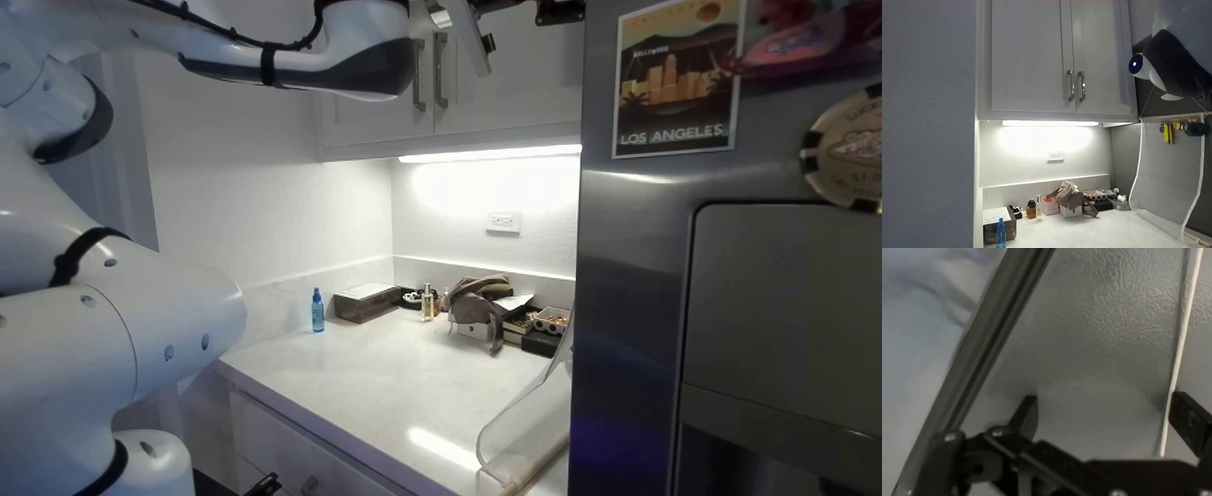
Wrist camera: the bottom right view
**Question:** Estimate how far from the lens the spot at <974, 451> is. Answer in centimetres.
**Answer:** Looks like 9.7 centimetres.

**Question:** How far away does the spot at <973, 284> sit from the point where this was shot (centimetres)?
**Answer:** It's roughly 12.3 centimetres from the lens.

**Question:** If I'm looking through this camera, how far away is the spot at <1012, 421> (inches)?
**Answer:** The depth is 4.8 inches.

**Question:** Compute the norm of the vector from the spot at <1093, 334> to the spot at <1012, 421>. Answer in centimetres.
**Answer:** Best guess: 6.4 centimetres.

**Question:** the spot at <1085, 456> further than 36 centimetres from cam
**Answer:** no

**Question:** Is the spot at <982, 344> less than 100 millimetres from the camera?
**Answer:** no

